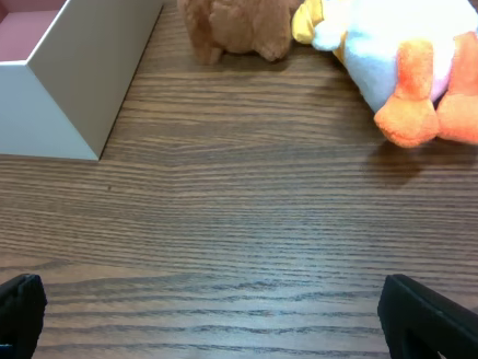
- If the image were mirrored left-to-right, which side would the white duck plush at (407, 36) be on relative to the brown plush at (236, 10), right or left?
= left
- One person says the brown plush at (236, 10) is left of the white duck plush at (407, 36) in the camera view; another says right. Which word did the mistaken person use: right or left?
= right
